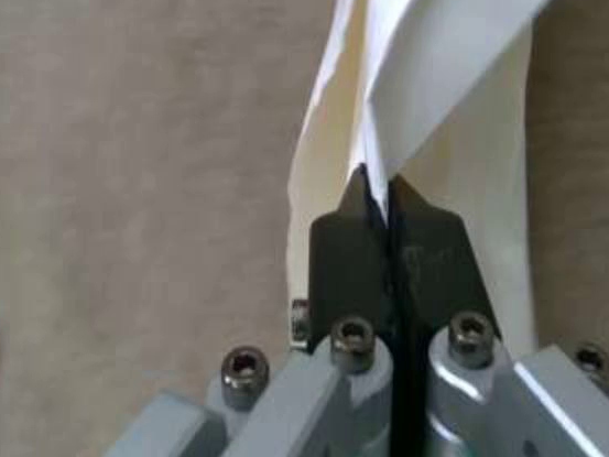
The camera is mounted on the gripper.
farther from camera (pixel [368, 185] vs pixel [508, 195]) = pixel [508, 195]
pixel [601, 287] compared to pixel [227, 332], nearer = pixel [601, 287]
pixel [368, 185] / pixel [508, 195] distance (inches) = 2.2
distance camera to pixel [546, 195] (inches) = 6.6
Distance (pixel [227, 332], pixel [521, 116]) (inches) = 5.7
est. distance pixel [468, 139] to pixel [601, 287] (inches) = 2.1
depth to pixel [468, 139] (inches) = 6.3
